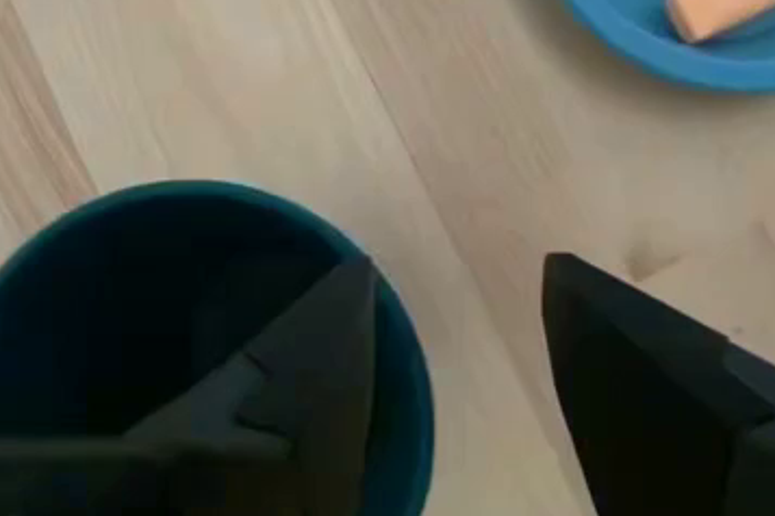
- To line up the gripper with the orange handle, which way, right or left, should the gripper be moved in the camera's view?
- Right
- Scanning sideways across the image, starting from which edge, left or right, would the orange handle turn up sooner?
- Right
